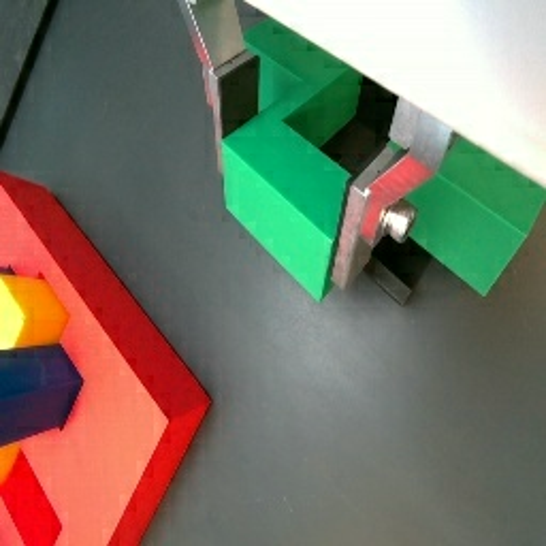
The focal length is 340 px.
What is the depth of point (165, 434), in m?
0.201
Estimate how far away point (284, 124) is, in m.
0.167
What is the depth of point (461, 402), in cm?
18.8
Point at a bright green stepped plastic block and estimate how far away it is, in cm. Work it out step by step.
Position in the image: (280, 184)
Edge pixels: (222, 147), (341, 169)
Apparent span = √((341 - 222)² + (169 - 147)²) = 121 px
Real span ≈ 5.6 cm
Distance from the camera = focal length × real span / apparent span = 340 × 5.6 / 121 = 15.7 cm
